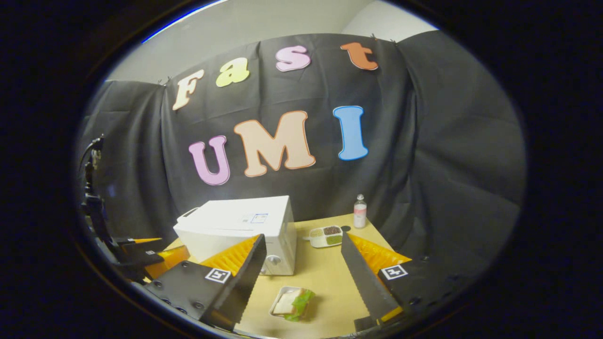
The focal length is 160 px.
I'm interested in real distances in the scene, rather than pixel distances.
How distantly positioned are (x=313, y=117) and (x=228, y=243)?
669 mm

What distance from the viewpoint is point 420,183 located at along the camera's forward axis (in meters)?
0.668

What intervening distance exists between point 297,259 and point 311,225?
0.267 meters

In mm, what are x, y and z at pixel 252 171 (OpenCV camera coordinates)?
(-249, -18, 739)

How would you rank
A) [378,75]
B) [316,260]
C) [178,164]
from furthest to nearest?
1. [178,164]
2. [378,75]
3. [316,260]

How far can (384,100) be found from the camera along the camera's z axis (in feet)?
2.042

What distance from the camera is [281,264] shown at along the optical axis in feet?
1.256

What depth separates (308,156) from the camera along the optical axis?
714mm

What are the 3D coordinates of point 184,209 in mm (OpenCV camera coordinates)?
(-861, 292, 830)

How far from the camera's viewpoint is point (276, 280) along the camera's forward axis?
0.408 metres

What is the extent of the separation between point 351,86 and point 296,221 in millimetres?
875

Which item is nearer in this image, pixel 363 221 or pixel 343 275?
pixel 343 275

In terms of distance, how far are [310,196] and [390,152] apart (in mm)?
503

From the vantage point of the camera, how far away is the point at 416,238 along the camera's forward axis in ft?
2.279

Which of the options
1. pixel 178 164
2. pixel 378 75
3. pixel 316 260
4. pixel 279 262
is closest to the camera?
pixel 279 262

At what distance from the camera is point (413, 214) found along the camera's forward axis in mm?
739

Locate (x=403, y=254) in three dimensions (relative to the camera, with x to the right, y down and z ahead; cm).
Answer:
(76.6, 68.6, 79.1)

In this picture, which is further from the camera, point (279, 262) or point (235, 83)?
point (235, 83)

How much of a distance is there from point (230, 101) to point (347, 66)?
26.28 inches

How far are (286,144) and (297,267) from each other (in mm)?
607

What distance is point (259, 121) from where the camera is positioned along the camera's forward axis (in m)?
0.672

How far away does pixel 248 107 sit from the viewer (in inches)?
25.88

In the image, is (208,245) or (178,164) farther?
(178,164)
